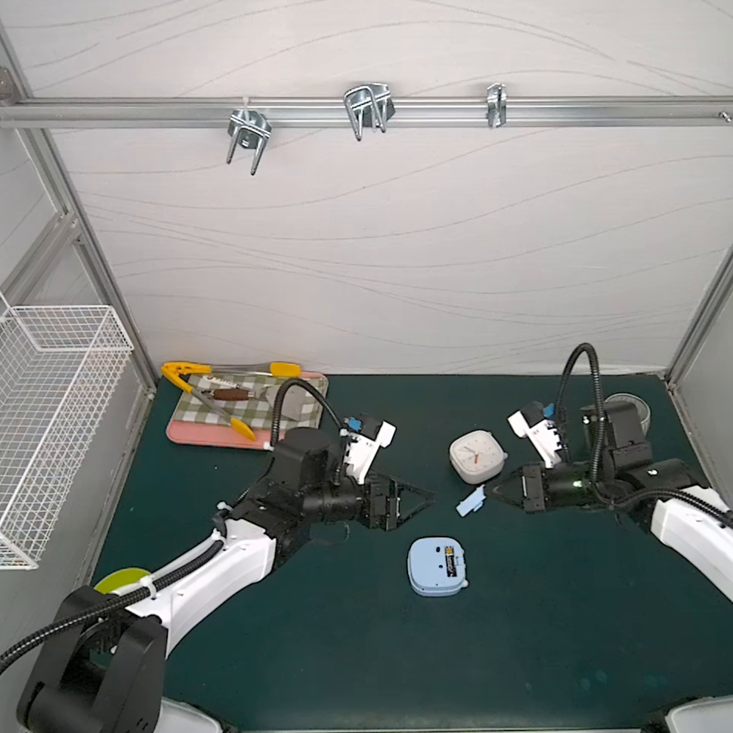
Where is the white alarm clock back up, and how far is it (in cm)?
(478, 455), 106.3 cm
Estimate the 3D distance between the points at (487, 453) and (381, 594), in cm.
34.1
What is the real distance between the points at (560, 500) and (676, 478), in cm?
15.9
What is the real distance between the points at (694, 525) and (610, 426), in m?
0.149
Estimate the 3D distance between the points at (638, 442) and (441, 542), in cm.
39.4
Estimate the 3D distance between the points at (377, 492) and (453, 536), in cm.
28.8
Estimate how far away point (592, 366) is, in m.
0.648
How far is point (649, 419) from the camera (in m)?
1.075
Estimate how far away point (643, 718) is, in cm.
70.3
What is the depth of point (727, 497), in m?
1.097
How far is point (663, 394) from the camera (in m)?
1.235
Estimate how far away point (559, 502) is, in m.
0.725
